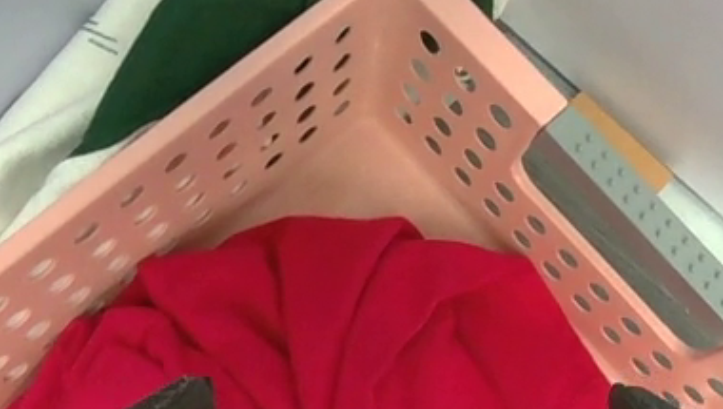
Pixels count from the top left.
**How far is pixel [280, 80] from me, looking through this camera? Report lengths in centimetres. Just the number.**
23.1

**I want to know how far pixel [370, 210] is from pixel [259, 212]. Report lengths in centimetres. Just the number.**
3.8

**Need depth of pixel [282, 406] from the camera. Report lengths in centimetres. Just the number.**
23.0

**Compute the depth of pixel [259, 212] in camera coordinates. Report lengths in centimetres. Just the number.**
28.6

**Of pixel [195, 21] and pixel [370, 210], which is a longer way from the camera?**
pixel [370, 210]

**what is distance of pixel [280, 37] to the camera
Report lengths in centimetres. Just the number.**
22.2

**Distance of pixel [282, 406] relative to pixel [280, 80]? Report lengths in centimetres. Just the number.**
9.0

